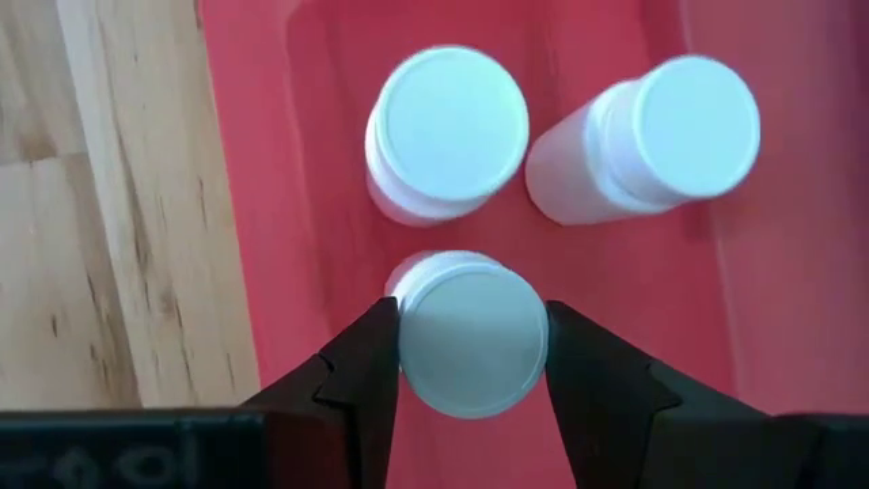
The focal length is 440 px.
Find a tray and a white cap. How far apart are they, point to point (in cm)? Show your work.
Tray: pixel (725, 283), depth ~ 18.9 cm
White cap: pixel (683, 120), depth ~ 10.7 cm
Offset in the image plane ~ 8.0 cm
Depth offset = 18.9 - 10.7 = 8.2 cm
Total distance = sqrt(offset in the image plane**2 + depth offset**2) = sqrt(8.0**2 + 8.2**2) = 11.5 cm
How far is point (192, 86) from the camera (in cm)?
15.8
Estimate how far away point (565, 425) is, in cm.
9.0
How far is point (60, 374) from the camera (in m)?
0.15
